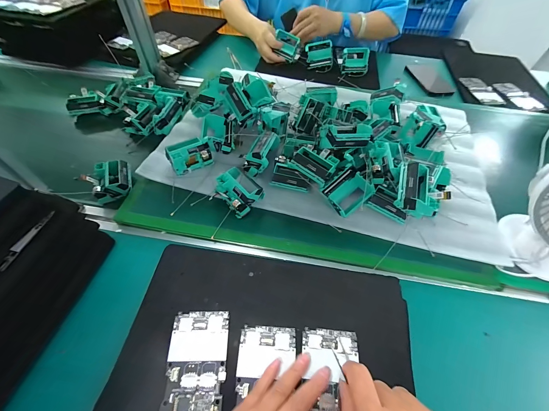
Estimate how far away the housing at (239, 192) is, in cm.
42.3
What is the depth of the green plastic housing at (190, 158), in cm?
46.5
